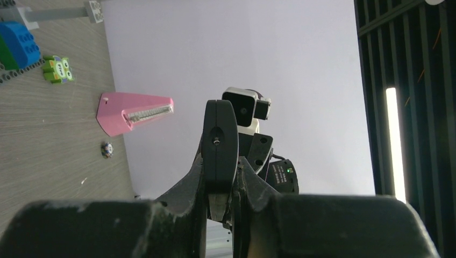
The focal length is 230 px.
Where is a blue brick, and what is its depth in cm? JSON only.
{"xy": [19, 45], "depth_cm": 33.2}
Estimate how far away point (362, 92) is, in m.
0.910
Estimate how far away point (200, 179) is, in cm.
9.7
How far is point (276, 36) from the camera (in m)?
0.867
